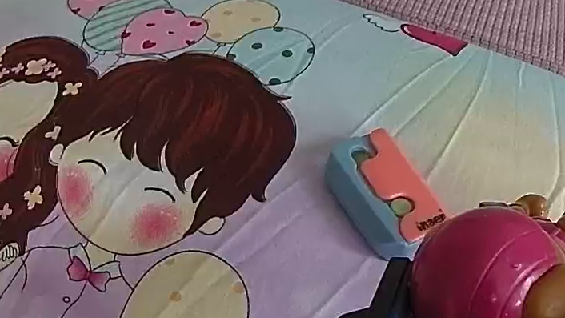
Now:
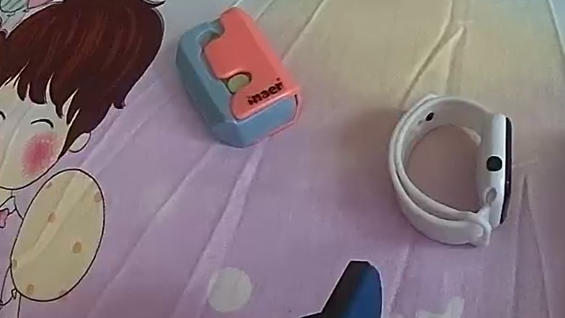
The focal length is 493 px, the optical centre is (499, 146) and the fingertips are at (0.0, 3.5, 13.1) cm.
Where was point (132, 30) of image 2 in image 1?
[259, 118]
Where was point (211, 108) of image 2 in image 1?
[378, 227]
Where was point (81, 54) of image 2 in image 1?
[200, 128]
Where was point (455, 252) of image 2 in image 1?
out of view
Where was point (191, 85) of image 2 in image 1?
[349, 199]
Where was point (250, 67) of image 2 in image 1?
[412, 194]
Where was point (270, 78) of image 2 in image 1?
[432, 208]
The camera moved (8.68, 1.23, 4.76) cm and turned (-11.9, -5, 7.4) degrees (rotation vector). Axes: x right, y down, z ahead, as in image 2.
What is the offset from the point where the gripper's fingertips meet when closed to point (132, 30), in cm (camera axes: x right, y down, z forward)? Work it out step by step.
Same point in image 1: (259, 118)
Lens distortion: too large to triangulate
Depth by eye ≈ 21.2 cm
Right of the camera ≈ -20.4 cm
Down from the camera ≈ -6.5 cm
Offset = (right, down, depth) - fingertips = (-20.4, -6.5, 21.2) - (0.0, 3.5, 13.1) = (-20.4, -10.0, 8.1) cm
If I closed now, would that point be between the fingertips? no
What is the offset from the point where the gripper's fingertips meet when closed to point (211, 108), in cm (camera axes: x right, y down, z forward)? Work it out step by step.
Same point in image 1: (378, 227)
Lens distortion: too large to triangulate
Depth by eye ≈ 18.2 cm
Right of the camera ≈ -12.1 cm
Down from the camera ≈ -1.6 cm
Offset = (right, down, depth) - fingertips = (-12.1, -1.6, 18.2) - (0.0, 3.5, 13.1) = (-12.1, -5.1, 5.1) cm
If I closed now, would that point be between the fingertips? no
